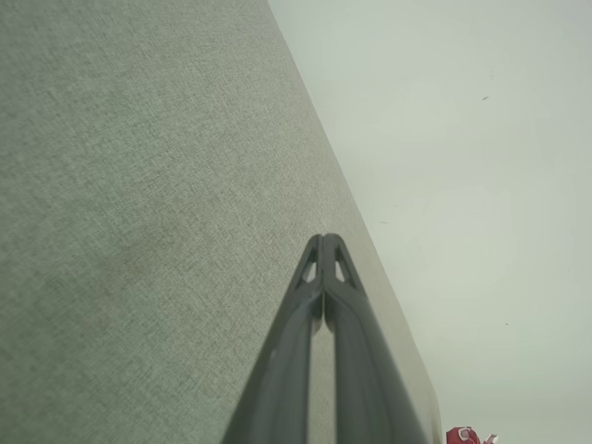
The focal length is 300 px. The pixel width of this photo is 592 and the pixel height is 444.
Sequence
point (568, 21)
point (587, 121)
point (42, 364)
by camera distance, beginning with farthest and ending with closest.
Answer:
point (587, 121) > point (568, 21) > point (42, 364)

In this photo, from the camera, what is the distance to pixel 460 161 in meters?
0.563

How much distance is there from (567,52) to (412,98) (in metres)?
0.252

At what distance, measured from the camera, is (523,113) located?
504 millimetres

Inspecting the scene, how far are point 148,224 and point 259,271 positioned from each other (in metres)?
0.088

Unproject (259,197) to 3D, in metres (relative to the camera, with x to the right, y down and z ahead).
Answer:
(-0.030, -0.021, 0.251)

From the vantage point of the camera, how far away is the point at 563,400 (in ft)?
2.370

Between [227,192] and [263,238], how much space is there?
0.046 metres

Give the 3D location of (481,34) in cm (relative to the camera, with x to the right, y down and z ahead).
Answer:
(31.0, -31.4, 47.3)

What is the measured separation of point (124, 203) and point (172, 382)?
0.095m

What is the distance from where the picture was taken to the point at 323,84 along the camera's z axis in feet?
1.812

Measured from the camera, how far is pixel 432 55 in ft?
1.640

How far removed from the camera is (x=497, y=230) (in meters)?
0.603

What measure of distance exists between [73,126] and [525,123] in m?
0.654

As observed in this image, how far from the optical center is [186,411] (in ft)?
0.503

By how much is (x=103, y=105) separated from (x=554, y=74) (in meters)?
0.649

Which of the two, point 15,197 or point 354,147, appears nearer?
point 15,197

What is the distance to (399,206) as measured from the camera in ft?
2.058

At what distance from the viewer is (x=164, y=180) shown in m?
0.182

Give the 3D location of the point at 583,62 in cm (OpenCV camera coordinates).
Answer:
(46.6, -26.2, 43.4)

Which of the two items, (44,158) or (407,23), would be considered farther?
(407,23)

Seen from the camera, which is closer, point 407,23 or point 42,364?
point 42,364

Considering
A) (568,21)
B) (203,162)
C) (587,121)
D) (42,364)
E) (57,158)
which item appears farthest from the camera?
(587,121)
